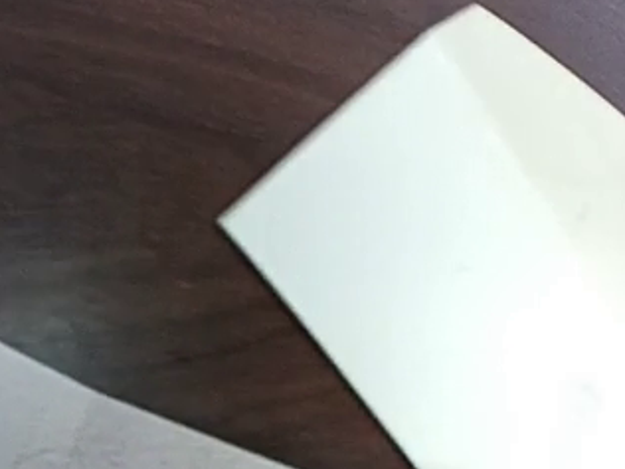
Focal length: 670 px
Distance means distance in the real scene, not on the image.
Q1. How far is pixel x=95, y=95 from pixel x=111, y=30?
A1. It comes to 1.8 centimeters.

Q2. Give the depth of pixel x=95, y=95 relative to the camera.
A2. About 12.9 centimeters.

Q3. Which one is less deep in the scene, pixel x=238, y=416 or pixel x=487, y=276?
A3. pixel x=238, y=416

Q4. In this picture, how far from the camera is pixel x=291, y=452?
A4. Estimated at 13.3 centimeters.

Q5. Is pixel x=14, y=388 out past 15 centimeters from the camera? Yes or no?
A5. no

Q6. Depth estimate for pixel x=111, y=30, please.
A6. Somewhere near 13.6 centimeters.

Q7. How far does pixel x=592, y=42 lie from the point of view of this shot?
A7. Roughly 30.2 centimeters.

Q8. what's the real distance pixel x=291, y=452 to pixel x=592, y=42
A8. Just about 26.2 centimeters.

